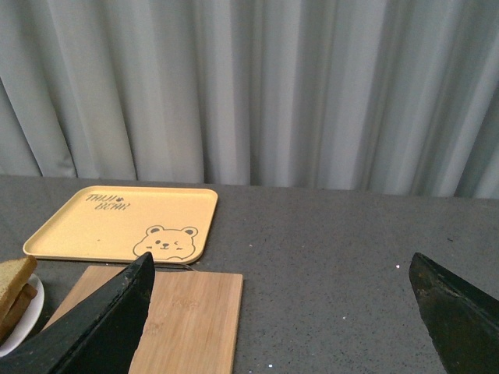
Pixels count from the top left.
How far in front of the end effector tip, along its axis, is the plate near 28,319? 17.6 cm more.
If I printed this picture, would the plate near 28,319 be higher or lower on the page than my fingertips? The plate near 28,319 is lower in the picture.
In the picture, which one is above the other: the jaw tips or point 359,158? Point 359,158 appears above the jaw tips in the picture.
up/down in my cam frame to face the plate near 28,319 Shift down.
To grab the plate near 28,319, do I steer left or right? Should be left.
